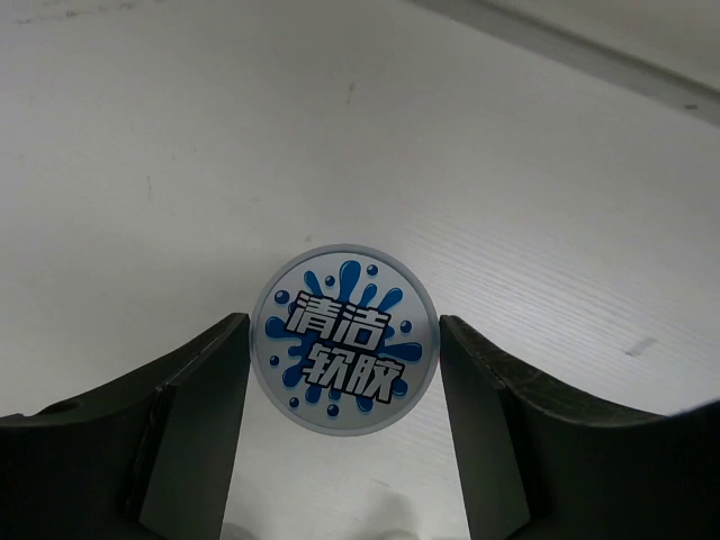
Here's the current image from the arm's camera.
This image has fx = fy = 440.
Query: What's the camera's distance to point x=381, y=467?
Result: 25.4 centimetres
Query: How far does point x=63, y=181 lie from the point of view of this shot?
Result: 26.1 centimetres
Query: Estimate the distance that separates point x=509, y=259 and point x=168, y=250.
Result: 20.1 centimetres
Query: dist point x=63, y=181 to point x=170, y=218?
Result: 6.9 centimetres
Query: Please tell me the depth of point x=170, y=218 as seen from the camera.
Result: 26.0 centimetres
Query: What's the 3D distance point x=267, y=218 to point x=381, y=467?
Result: 16.0 centimetres
Query: What distance is point x=267, y=218 from the camera at?
Result: 26.0 centimetres
Query: I'd like the distance from the camera to point x=168, y=250.
Result: 25.9 centimetres
